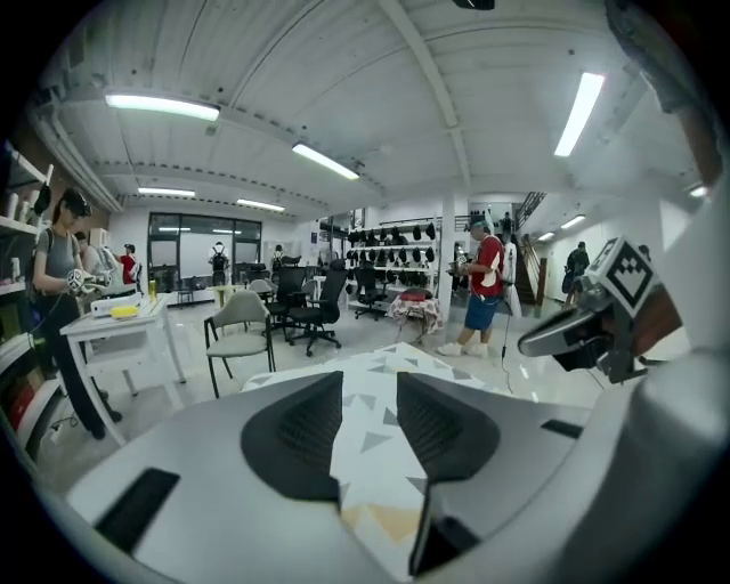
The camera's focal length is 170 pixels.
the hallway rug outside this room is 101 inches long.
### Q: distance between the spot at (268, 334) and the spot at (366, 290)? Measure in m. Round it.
2.3 metres.

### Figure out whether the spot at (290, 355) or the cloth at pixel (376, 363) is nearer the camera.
The cloth at pixel (376, 363).

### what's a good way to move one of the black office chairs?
roll it gently by its backrest

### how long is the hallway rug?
the hallway rug is 101 inches long.

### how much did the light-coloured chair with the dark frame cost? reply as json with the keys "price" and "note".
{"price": null, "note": "can't tell the price from the photo"}

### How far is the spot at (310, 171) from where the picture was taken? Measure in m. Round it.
2.9 metres.

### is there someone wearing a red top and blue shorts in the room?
yes, there is

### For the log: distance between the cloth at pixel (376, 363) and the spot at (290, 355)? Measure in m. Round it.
1.6 metres.

